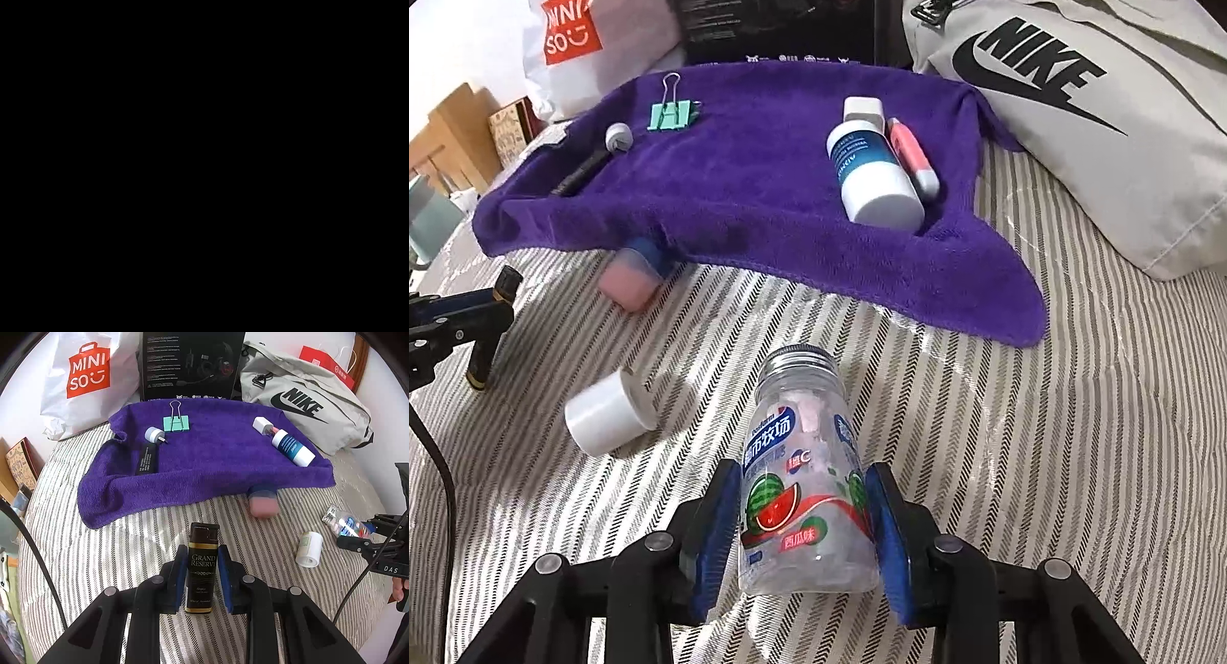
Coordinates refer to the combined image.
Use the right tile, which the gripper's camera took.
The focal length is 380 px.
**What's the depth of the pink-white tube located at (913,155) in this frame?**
20.3 cm

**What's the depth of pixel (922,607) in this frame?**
5.7 cm

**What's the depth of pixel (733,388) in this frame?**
15.5 cm

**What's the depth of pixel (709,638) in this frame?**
10.1 cm

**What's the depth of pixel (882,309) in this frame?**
17.2 cm

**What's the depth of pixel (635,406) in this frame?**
13.0 cm

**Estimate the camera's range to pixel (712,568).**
7.0 cm

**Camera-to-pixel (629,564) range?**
6.0 cm

